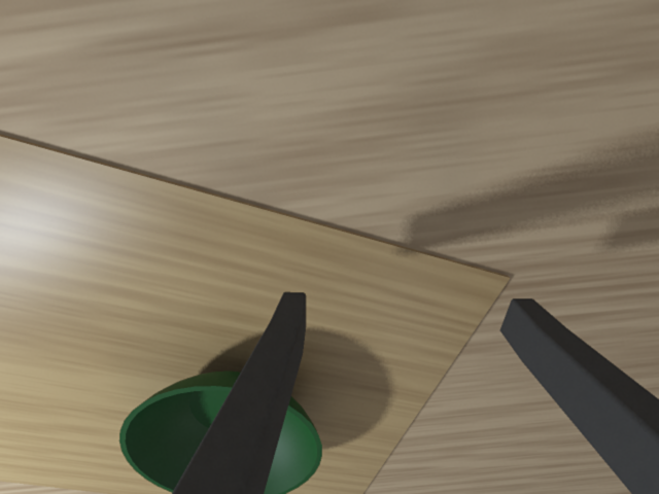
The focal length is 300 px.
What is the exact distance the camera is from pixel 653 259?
0.155m

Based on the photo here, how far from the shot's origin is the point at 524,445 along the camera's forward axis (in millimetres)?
227

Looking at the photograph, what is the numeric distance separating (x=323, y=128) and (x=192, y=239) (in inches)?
3.10

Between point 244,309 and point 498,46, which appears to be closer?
point 498,46

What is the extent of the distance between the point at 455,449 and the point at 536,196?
19.8 cm

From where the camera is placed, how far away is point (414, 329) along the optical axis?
169mm

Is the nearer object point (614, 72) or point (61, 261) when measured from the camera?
point (614, 72)

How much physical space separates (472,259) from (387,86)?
0.303 feet

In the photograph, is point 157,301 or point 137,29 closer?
point 137,29

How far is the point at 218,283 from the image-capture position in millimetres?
152

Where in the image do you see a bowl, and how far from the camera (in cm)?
(186, 422), 19.0 cm

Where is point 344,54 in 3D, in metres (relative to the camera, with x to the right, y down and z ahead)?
(0.006, -0.072, 0.111)

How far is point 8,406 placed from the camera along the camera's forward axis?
7.42 inches

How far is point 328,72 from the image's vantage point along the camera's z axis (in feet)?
0.371

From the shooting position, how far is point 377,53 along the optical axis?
0.363 feet

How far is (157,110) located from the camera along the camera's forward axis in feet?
0.385

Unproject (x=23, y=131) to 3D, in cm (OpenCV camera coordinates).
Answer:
(-12.3, -4.6, 12.0)

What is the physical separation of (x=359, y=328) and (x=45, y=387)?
0.637 ft
